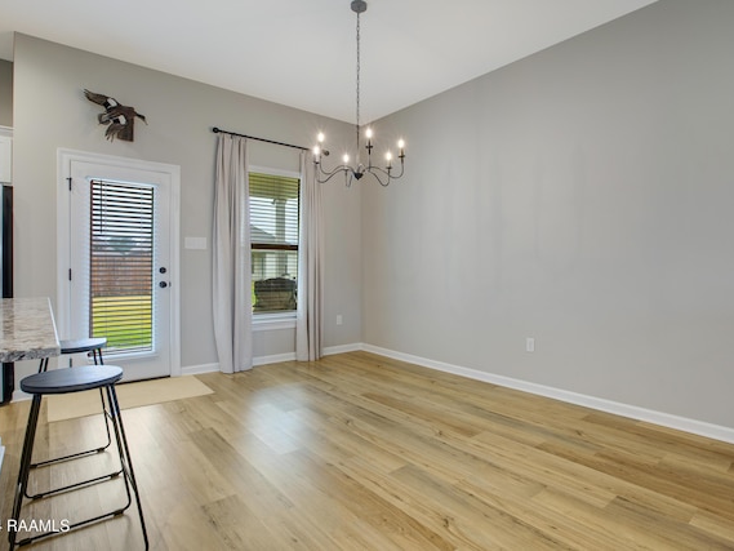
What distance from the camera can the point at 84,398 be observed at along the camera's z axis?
12.3 ft

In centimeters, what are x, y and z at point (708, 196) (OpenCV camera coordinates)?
(238, -55, 285)

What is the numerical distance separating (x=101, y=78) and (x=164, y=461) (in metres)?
3.59

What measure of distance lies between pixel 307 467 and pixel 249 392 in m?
1.61

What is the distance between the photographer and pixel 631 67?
3.21 metres

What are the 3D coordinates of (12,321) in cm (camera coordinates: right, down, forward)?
(-128, 17, 149)

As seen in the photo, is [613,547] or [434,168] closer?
[613,547]

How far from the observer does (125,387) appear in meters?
3.95

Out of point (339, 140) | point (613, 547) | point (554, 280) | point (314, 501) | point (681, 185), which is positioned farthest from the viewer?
point (339, 140)

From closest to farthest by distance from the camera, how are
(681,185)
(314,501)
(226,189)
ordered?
(314,501) < (681,185) < (226,189)

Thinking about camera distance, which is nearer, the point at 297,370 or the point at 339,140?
the point at 297,370

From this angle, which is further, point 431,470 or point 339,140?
point 339,140

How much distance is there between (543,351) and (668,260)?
126 cm

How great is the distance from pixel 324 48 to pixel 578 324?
336 cm

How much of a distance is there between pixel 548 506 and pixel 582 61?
11.3 feet

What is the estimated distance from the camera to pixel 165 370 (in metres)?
4.30

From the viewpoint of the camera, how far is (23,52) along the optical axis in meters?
3.58

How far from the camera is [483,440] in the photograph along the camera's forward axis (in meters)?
2.80

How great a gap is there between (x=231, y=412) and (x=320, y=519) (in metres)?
1.65

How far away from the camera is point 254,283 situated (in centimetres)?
499

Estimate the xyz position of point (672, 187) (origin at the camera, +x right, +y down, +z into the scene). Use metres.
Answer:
(2.24, -0.64, 3.00)

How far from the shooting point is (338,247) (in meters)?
5.63

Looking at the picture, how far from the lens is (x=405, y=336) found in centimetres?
519
